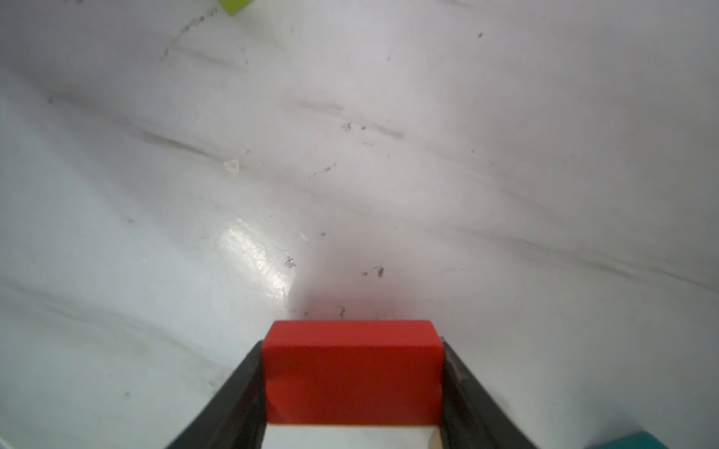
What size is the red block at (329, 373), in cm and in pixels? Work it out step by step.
True span ≈ 5.8 cm
Edge pixels: (264, 373), (441, 373)
Span in the image = 441 − 264 = 177 px
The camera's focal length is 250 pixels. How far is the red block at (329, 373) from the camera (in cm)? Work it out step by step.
Depth = focal length × true span / span in the image = 250 × 5.8 / 177 = 8.2 cm
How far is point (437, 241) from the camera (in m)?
0.109
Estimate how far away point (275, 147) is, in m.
0.105
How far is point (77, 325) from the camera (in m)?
0.115
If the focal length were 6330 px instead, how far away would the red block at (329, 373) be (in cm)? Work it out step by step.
Depth = focal length × true span / span in the image = 6330 × 5.8 / 177 = 207.4 cm
